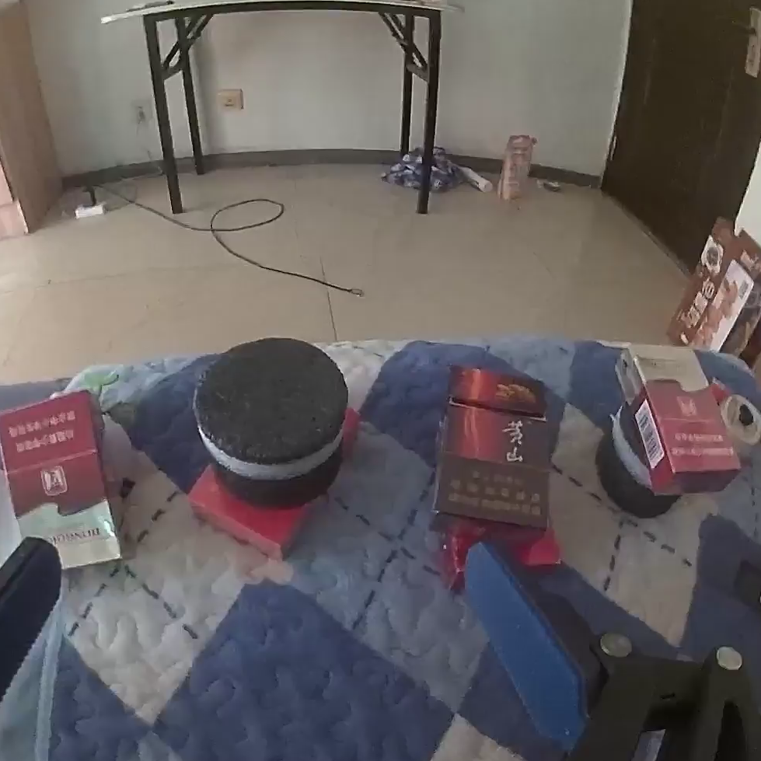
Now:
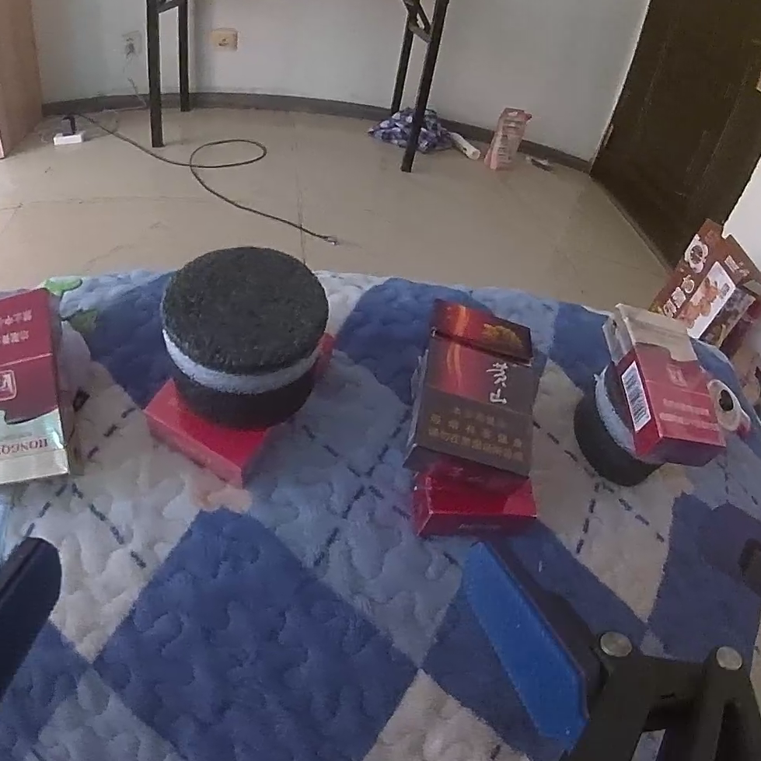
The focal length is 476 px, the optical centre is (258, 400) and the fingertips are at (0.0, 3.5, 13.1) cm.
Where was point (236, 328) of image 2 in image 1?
[263, 422]
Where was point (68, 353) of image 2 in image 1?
[112, 446]
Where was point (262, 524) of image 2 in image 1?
[303, 593]
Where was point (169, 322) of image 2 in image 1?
[202, 420]
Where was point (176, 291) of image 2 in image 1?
[206, 390]
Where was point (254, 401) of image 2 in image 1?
[287, 484]
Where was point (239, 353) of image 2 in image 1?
[267, 446]
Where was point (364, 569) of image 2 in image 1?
[400, 626]
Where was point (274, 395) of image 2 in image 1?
[304, 478]
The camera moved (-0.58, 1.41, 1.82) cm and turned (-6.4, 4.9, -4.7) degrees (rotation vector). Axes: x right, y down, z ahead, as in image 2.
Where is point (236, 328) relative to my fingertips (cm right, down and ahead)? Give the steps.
Same point in image 1: (263, 422)
Lens distortion: small
Corrected for the turn = (263, 422) rotated by (6.4, -4.9, 4.7) degrees = (223, 367)
Disparity in y = 367 - 328 = 39 px
Pixels from centre = 367 - 400 = -33 px
Depth = (focal length · move down - pixels from centre · move ahead) / disparity = (476 · 1.41 - (-33) · 1.82) / 39 = (671.16 - (-60.06)) / 39 = 731.22 / 39 = 18.7 cm
Right of the camera = (x - centre x) · depth / focal length = (236 - 258) · 18.7 / 476 = -0.9 cm
Down from the camera = (y - centre y) · depth / focal length = (328 - 400) · 18.7 / 476 = -2.8 cm
Offset = (right, down, depth) - fingertips = (-0.9, -2.8, 18.7) - (0.0, 3.5, 13.1) = (-0.9, -6.3, 5.6) cm
If I closed now, would that point be between the fingertips? no
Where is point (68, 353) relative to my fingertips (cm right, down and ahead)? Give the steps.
Same point in image 1: (112, 446)
Lens distortion: too large to triangulate
Depth ≈ 23.5 cm
Right of the camera ≈ -10.0 cm
Down from the camera ≈ -2.5 cm
Offset = (right, down, depth) - fingertips = (-10.0, -2.5, 23.5) - (0.0, 3.5, 13.1) = (-10.0, -6.0, 10.4) cm
If I closed now, would that point be between the fingertips? no
